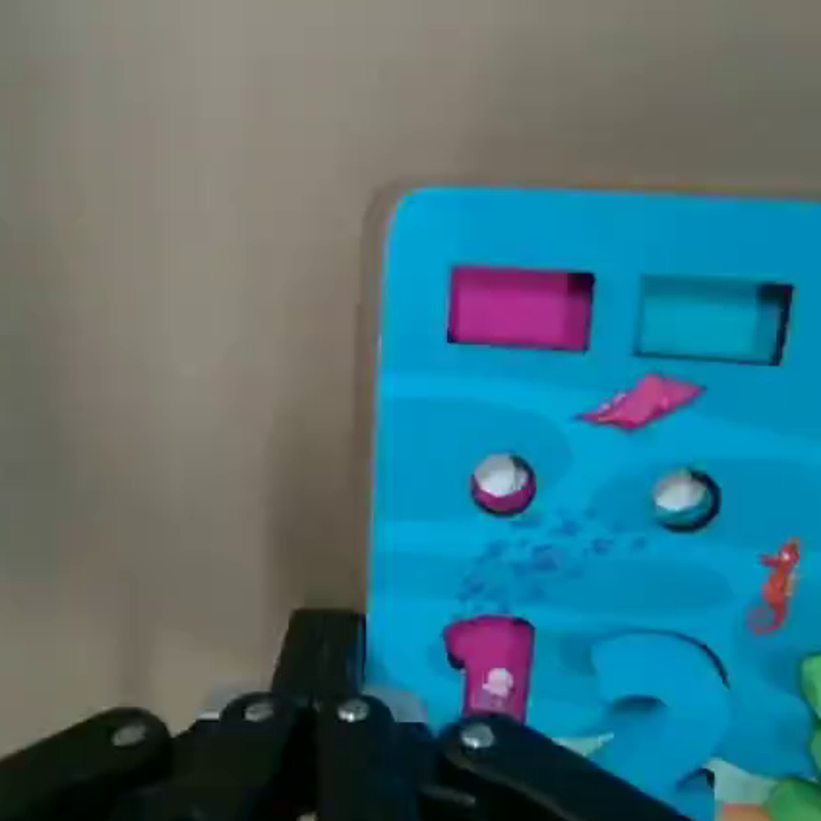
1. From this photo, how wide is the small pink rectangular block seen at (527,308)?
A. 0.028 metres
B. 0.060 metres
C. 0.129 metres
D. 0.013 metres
D
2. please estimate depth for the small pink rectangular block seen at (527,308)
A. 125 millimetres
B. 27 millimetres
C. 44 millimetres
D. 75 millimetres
A
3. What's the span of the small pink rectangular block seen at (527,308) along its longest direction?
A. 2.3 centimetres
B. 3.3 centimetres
A
